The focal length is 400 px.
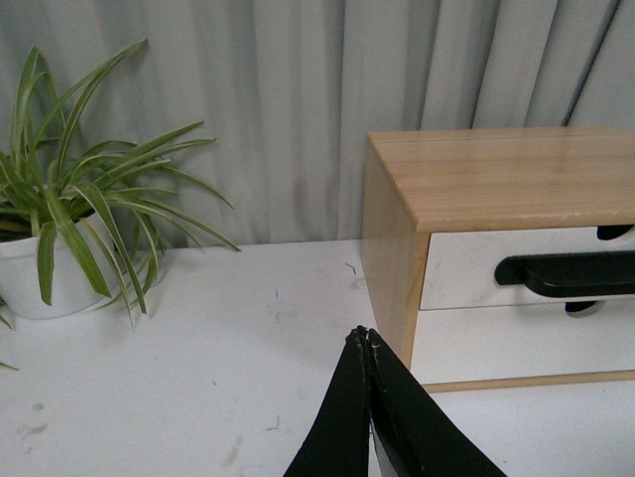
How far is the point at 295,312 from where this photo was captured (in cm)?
54.4

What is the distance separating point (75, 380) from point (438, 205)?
0.436 m

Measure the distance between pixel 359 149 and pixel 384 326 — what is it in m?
0.271

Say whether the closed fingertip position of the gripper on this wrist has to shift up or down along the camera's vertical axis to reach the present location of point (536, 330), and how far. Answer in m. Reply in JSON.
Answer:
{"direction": "down", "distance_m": 0.061}

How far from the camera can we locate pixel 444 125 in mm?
591

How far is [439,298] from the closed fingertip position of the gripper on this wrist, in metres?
0.265

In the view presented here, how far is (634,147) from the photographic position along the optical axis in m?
0.471

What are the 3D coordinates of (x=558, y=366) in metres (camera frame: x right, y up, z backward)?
(0.252, -0.127, -0.411)

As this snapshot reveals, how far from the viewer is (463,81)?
56.7 centimetres

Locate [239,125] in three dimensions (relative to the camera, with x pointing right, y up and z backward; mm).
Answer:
(-115, 175, -584)

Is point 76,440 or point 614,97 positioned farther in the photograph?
point 614,97

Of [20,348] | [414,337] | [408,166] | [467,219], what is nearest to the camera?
[467,219]

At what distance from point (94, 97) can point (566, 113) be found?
2.215 ft

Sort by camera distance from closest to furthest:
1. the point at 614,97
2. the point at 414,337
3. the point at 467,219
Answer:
the point at 467,219 → the point at 414,337 → the point at 614,97

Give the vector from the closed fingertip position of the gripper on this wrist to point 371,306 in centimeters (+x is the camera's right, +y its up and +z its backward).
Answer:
(6.7, -6.5, -45.0)

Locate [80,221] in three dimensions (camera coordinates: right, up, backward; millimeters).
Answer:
(-289, 28, -481)

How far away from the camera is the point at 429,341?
14.71 inches

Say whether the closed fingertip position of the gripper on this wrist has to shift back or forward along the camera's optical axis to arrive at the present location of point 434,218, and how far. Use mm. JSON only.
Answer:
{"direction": "forward", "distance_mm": 210}

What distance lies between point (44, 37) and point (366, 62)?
0.416m

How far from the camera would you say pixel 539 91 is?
56.8cm

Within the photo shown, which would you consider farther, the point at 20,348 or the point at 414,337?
the point at 20,348

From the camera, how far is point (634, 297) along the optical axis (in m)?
0.360

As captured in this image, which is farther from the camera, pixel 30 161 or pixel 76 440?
pixel 30 161

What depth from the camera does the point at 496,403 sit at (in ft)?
1.342

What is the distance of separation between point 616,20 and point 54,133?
30.10 inches

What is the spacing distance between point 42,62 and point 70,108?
0.062 metres

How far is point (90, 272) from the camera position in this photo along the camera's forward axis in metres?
0.456
